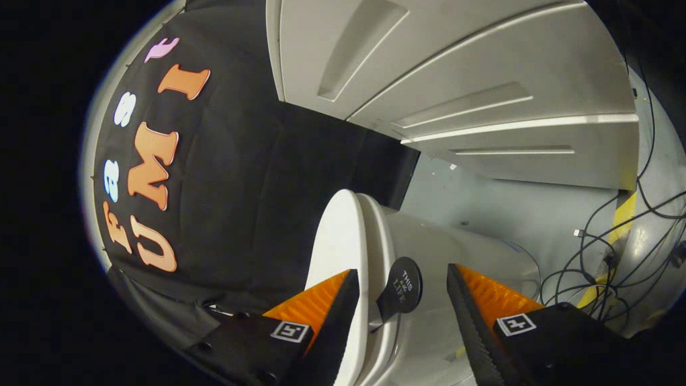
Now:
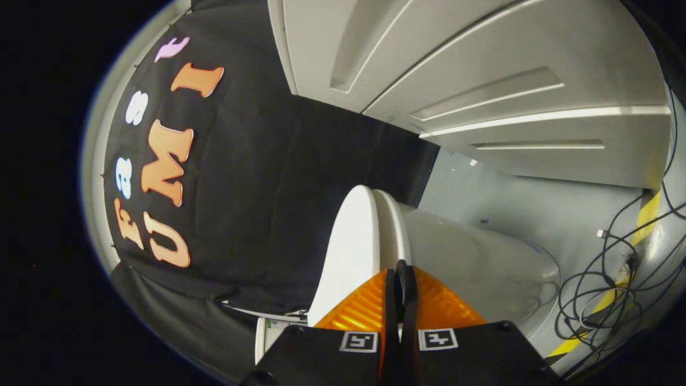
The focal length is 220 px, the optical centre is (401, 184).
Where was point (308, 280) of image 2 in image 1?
[293, 284]
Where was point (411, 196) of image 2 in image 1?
[393, 199]
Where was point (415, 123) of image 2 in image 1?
[397, 130]
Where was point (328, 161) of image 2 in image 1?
[310, 165]
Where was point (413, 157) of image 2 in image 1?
[393, 162]
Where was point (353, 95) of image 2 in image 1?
[339, 103]
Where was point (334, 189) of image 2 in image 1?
[317, 193]
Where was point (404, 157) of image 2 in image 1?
[384, 161]
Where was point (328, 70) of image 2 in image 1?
[317, 79]
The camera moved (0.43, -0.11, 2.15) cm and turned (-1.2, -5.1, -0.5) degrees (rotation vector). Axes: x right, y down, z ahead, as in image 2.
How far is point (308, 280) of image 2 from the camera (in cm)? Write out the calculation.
Same point in image 1: (293, 284)
Lens distortion: too large to triangulate
Depth by eye ≈ 107.4 cm
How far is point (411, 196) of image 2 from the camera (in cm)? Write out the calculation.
Same point in image 1: (393, 199)
Lens distortion: small
Without the rotation = (393, 199) rotated by (1.2, 5.1, 0.5) degrees = (412, 194)
Shift in y = 194 − 196 = -2 px, too small to triangulate
Depth by eye ≈ 118.3 cm
